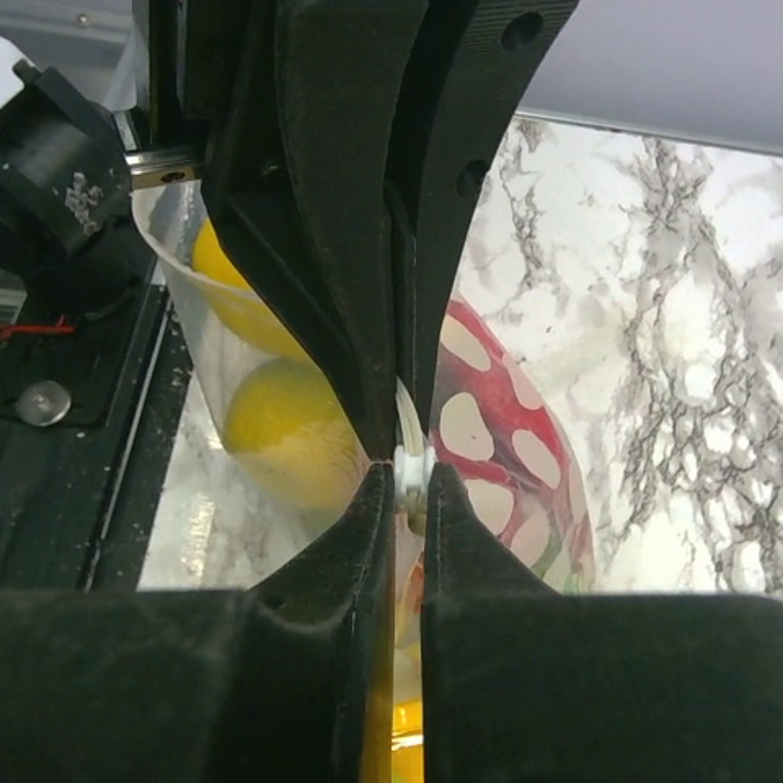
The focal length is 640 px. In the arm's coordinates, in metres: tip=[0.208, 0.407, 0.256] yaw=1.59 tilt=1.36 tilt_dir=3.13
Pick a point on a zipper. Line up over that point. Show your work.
Zipper: at (410, 439)
Going straight down, the gripper lands at: (368, 628)
Gap right in the picture ≈ -0.003 m
Gap up in the picture ≈ 0.011 m
Picture right, in the arm's axes = (cos(yaw), sin(yaw)) = (cos(1.59), sin(1.59)) = (-0.019, 1.000)
Picture up, in the arm's axes = (-sin(yaw), cos(yaw)) = (-1.000, -0.019)
Move = gap right × picture right + gap up × picture up = -0.003 × (-0.019, 1.000) + 0.011 × (-1.000, -0.019) = (-0.011, -0.003) m
Target = tip + move = (0.208, 0.407) + (-0.011, -0.003) = (0.197, 0.404) m
Length of the move = √((-0.011)² + (-0.003)²) = 0.011 m
Lined up before the move (within 0.02 m)? 0.011 < 0.02, so yes
